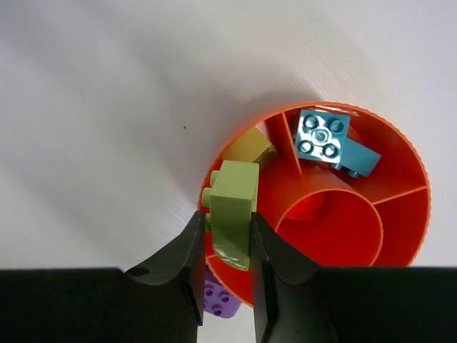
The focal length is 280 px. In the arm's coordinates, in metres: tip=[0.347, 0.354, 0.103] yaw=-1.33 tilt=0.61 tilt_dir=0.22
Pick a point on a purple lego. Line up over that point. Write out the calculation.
Purple lego: pixel (221, 303)
Where the gripper would land: (228, 215)
Gap right in the picture ≈ -0.007 m
Gap up in the picture ≈ -0.120 m
Picture right, in the arm's axes = (cos(yaw), sin(yaw)) = (cos(-1.33), sin(-1.33)) = (0.238, -0.971)
Picture up, in the arm's axes = (-sin(yaw), cos(yaw)) = (0.971, 0.238)
Move = gap right × picture right + gap up × picture up = -0.007 × (0.238, -0.971) + (-0.120) × (0.971, 0.238) = (-0.118, -0.022) m
New position = tip + move = (0.347, 0.354) + (-0.118, -0.022) = (0.229, 0.332) m
Distance to move = √((-0.118)² + (-0.022)²) = 0.120 m
Lined up before moving (within 0.02 m)? 0.120 ≥ 0.02, so no
